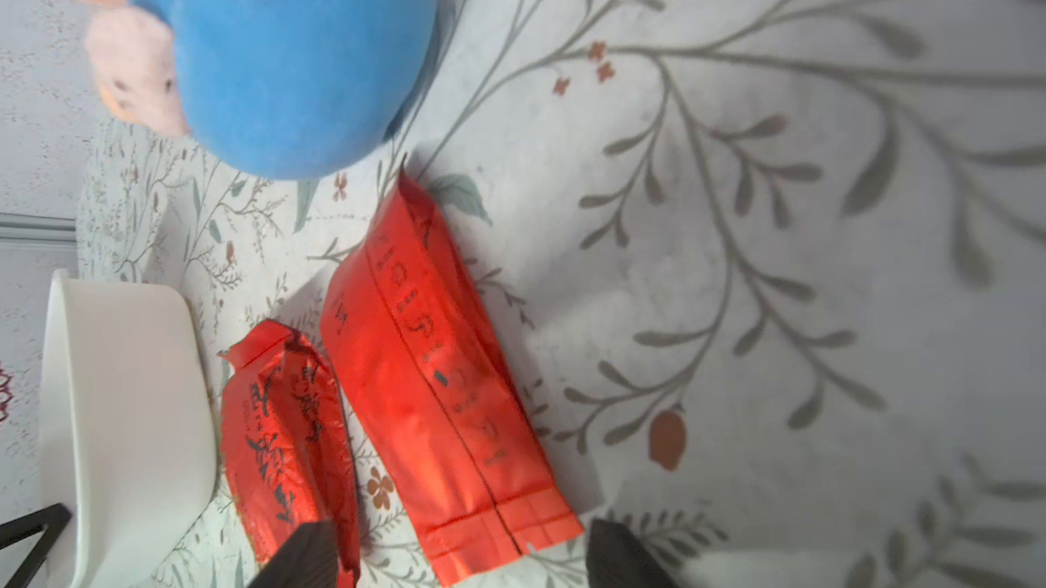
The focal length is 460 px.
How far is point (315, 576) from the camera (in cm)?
9.0
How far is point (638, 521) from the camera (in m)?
0.094
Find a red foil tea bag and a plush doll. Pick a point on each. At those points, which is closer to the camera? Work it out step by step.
Red foil tea bag: at (413, 346), depth ≈ 12.2 cm
Plush doll: at (264, 44), depth ≈ 9.7 cm
Depths: 9.7 < 12.2
Answer: plush doll
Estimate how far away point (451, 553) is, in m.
0.124
